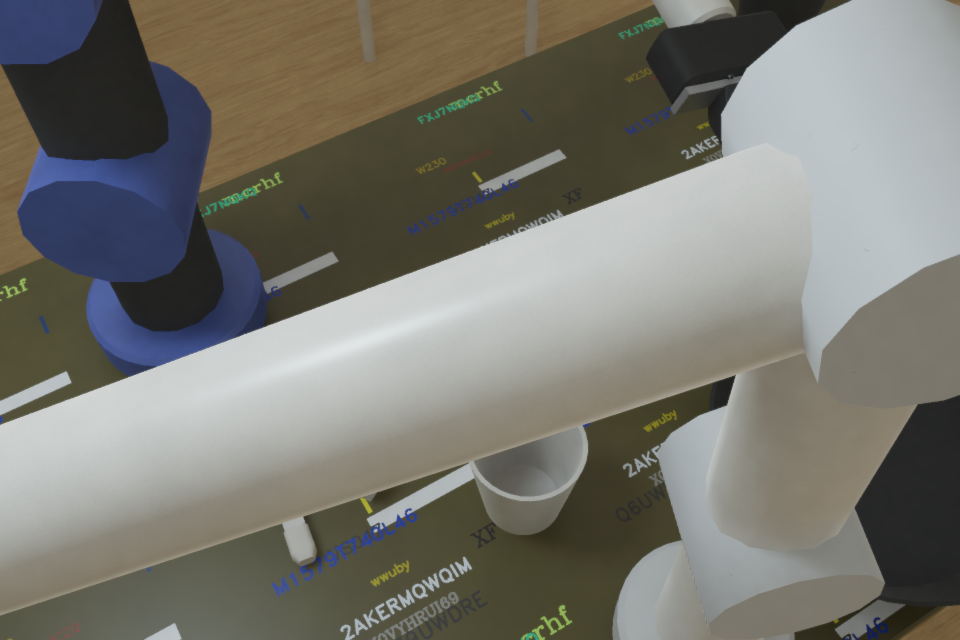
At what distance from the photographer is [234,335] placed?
74.1 cm

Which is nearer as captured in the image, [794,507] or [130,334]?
[794,507]

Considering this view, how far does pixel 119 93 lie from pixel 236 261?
22.7 cm

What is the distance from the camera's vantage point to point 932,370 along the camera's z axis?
0.286 metres

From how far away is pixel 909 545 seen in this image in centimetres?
67.6

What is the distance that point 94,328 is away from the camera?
742 mm

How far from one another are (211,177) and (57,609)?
1603 mm

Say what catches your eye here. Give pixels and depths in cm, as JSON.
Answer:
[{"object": "plug", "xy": [300, 541], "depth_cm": 66.7}]

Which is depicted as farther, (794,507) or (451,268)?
(794,507)

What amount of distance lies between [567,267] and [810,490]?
165 mm

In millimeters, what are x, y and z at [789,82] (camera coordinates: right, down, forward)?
(89, -68, 287)

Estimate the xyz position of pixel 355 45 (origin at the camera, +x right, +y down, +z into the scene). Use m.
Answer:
(-0.297, -0.655, 2.391)

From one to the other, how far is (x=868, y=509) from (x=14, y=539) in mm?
561

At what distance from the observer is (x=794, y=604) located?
458 millimetres

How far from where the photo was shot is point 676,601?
558 mm

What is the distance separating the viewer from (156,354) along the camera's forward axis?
0.728m

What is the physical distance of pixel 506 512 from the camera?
0.644m

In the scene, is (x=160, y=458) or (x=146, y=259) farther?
(x=146, y=259)
